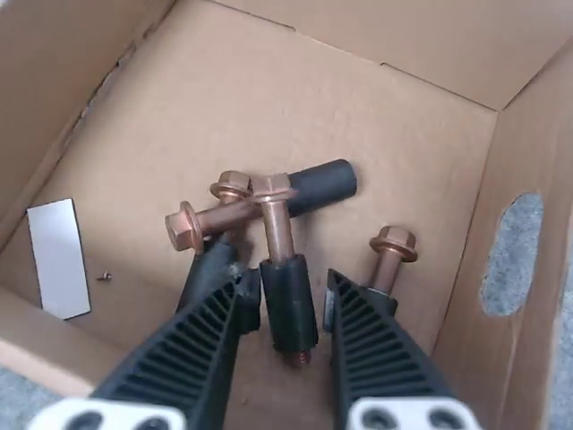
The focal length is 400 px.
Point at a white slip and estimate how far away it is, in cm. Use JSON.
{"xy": [58, 258], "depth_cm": 16.8}
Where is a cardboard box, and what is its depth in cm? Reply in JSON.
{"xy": [403, 37], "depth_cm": 19.5}
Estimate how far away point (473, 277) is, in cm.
16.9
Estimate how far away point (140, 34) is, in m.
0.200
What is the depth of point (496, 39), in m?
0.177
